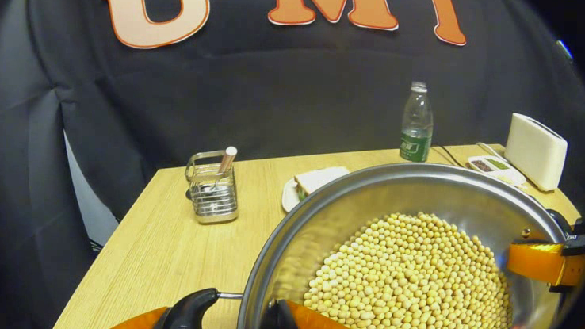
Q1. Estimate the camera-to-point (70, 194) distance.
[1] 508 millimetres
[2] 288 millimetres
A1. 1

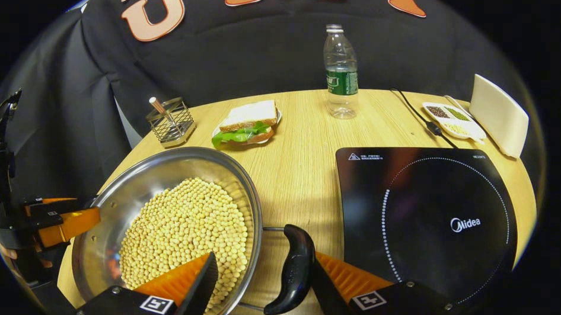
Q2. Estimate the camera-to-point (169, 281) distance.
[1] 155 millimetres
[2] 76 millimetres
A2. 2

